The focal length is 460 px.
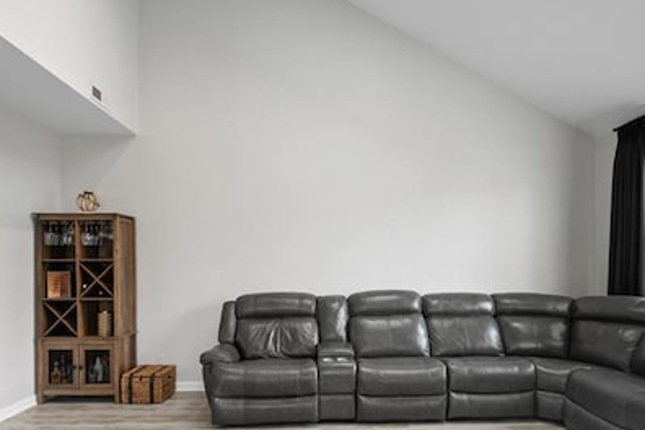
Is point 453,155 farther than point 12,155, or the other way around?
point 453,155

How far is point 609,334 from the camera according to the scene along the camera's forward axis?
3.84 m

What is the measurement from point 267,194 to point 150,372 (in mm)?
2096

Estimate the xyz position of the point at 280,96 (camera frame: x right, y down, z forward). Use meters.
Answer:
(-0.43, -1.20, 4.97)

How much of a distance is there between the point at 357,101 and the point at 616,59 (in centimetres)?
231

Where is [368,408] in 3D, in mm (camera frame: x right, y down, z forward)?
(378, 1577, 3587)

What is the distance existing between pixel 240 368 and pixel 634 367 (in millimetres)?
3102

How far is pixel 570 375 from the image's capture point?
3.48 m

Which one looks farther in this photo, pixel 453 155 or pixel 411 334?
pixel 453 155

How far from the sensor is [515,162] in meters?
5.02

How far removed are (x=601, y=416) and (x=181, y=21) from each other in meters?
5.15

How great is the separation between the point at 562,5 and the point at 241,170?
3.12 m

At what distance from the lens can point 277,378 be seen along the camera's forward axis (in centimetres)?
353

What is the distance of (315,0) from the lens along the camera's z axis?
199 inches

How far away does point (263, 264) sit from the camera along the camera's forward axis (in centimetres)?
477

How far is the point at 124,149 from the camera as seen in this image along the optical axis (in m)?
4.86

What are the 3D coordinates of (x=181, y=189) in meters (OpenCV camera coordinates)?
(-1.46, -0.24, 4.83)

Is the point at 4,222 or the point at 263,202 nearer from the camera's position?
the point at 4,222

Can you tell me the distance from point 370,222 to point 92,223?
277 centimetres

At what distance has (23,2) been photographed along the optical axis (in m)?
3.02

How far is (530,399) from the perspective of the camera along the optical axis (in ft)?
12.0
